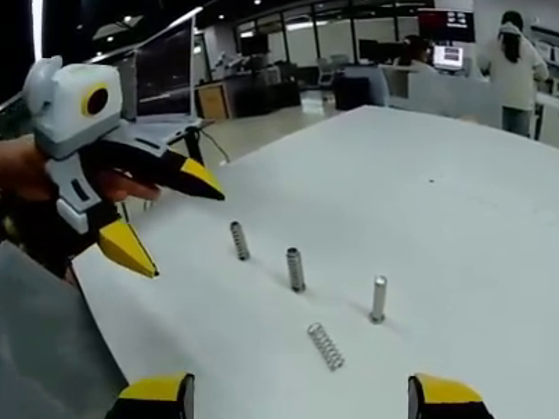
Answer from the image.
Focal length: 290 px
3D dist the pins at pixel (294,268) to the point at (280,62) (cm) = 576.5
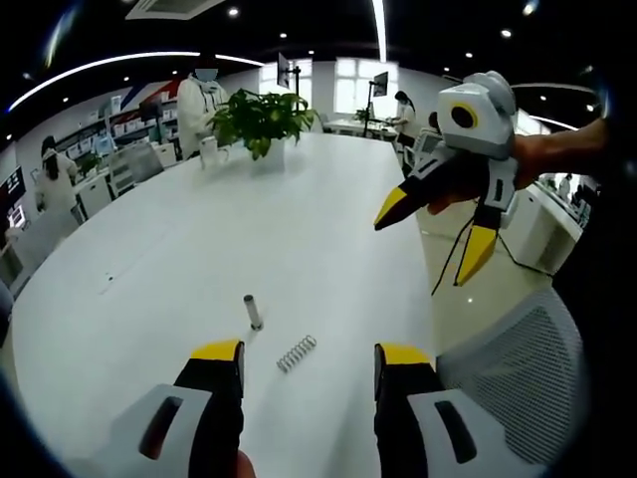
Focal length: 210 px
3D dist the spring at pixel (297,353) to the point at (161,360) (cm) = 18.1
